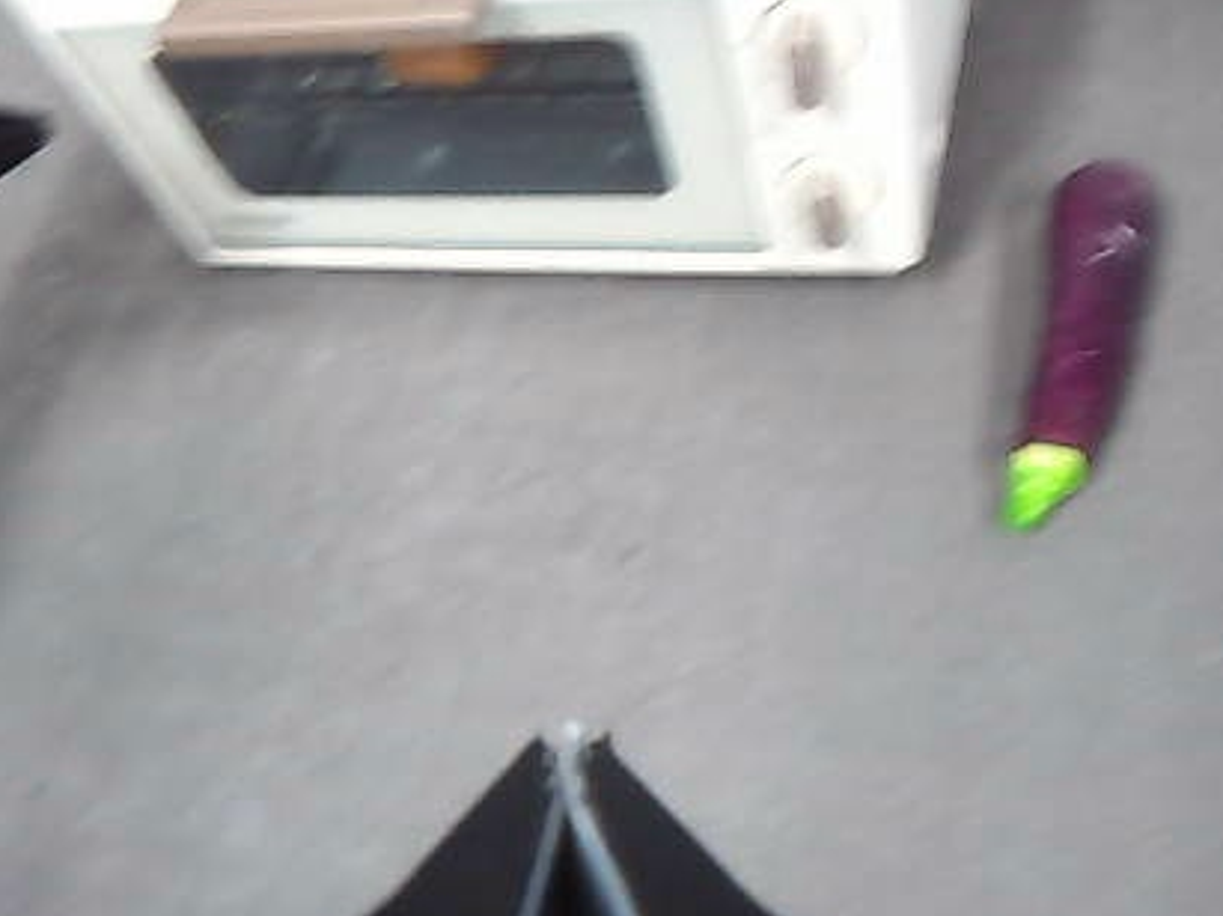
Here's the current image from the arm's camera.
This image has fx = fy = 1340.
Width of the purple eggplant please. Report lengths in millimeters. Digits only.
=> 35
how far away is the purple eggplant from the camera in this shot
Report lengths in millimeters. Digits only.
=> 551
